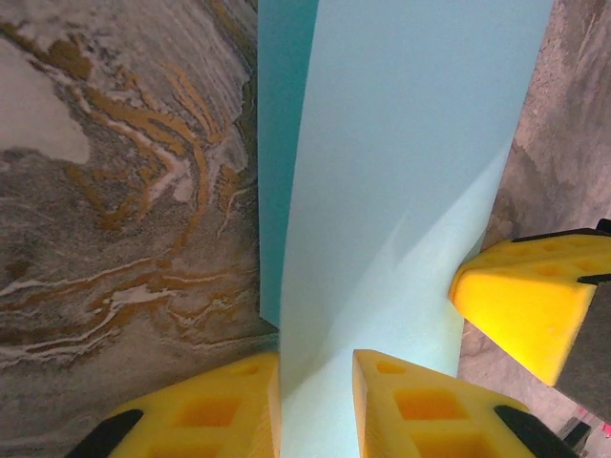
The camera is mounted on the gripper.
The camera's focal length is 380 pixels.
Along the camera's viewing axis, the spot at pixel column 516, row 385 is 23.0 cm out.
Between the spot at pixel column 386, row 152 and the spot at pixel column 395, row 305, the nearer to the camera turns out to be the spot at pixel column 386, row 152.
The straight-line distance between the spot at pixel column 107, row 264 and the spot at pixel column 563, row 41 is 16.9 cm.
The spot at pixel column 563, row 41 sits 13.9 cm from the camera.
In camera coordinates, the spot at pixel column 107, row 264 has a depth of 6.6 cm.
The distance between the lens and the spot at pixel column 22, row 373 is 6.3 cm.
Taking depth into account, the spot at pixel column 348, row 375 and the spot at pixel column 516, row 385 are 16.8 cm apart.
